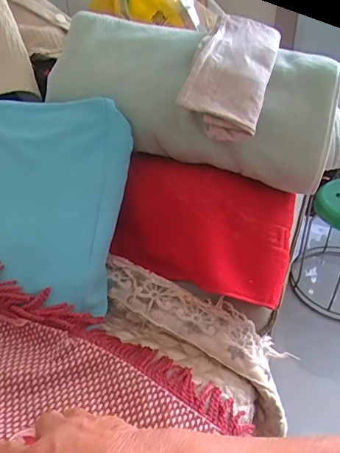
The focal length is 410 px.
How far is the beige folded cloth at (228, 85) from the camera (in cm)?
49.0
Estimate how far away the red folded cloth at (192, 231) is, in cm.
46.8
